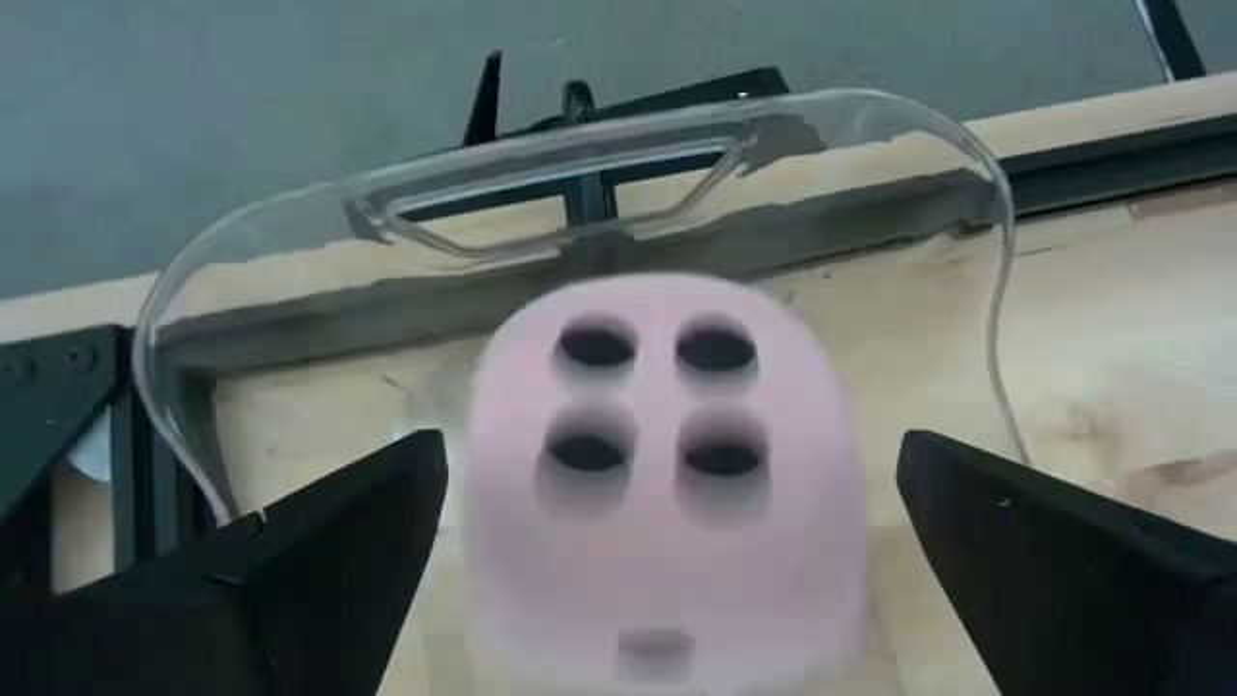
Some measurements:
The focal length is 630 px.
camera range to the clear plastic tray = 8.5 in
